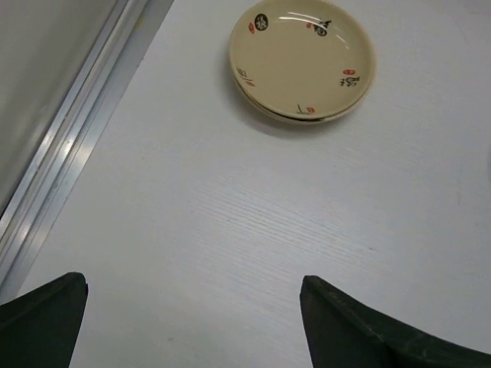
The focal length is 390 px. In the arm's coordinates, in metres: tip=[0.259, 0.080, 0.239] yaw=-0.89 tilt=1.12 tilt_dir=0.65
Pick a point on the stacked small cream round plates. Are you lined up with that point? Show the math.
Stacked small cream round plates: at (302, 60)
Spot straight below the gripper: (188, 313)
Error right in the picture ≈ 0.124 m
Error up in the picture ≈ 0.275 m
Picture right, in the arm's axes = (cos(yaw), sin(yaw)) = (cos(-0.89), sin(-0.89)) = (0.629, -0.777)
Picture up, in the arm's axes = (-sin(yaw), cos(yaw)) = (0.777, 0.629)
Move = error right × picture right + error up × picture up = 0.124 × (0.629, -0.777) + 0.275 × (0.777, 0.629) = (0.292, 0.077) m
New position = tip + move = (0.259, 0.080) + (0.292, 0.077) = (0.551, 0.157) m
Length of the move = √(0.292² + 0.077²) = 0.302 m
Lined up (within 0.02 m)? 0.302 ≥ 0.02, so no
